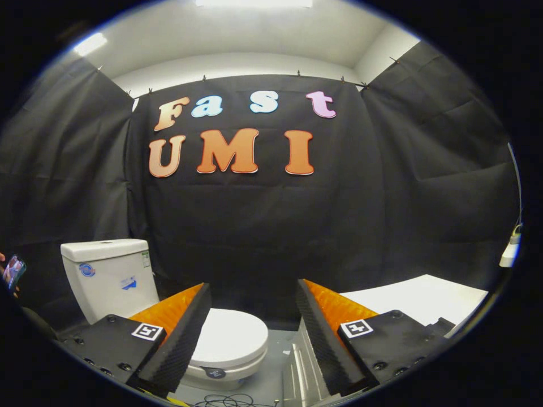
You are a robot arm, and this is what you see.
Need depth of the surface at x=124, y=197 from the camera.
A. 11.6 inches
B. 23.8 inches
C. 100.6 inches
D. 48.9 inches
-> D.
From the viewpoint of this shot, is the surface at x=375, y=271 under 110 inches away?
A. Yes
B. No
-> A.
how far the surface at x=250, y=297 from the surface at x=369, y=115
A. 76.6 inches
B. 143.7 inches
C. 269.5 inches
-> A.
